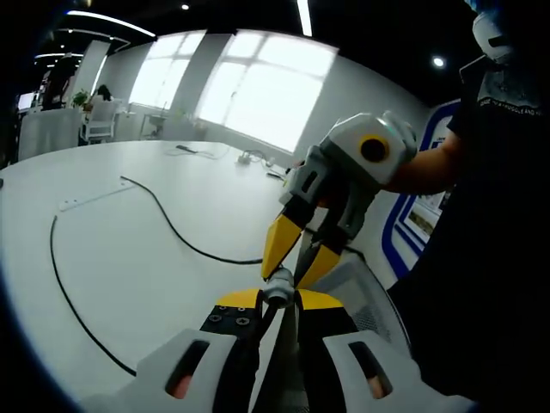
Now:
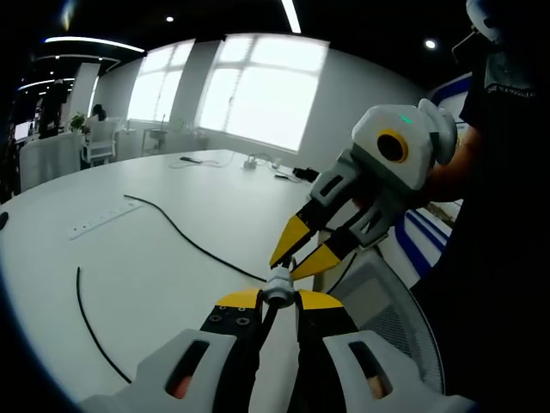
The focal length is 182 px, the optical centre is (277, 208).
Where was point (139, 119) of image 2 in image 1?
[141, 103]
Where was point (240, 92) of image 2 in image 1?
[243, 88]
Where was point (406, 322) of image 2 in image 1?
[382, 324]
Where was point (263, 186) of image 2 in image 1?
[254, 182]
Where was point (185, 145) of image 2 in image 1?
[182, 134]
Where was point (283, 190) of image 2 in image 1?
[273, 189]
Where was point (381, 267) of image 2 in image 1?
[361, 268]
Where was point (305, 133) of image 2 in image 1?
[303, 136]
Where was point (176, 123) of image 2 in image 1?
[177, 112]
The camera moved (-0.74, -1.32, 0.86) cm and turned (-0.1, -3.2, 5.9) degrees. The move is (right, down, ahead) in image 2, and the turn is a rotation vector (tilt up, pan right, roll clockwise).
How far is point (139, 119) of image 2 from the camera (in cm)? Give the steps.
Same point in image 1: (141, 103)
Lens distortion: too large to triangulate
Estimated depth ≈ 286.9 cm
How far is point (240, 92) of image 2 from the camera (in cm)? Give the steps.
Same point in image 1: (243, 88)
Lens distortion: too large to triangulate
Estimated depth ≈ 229.0 cm
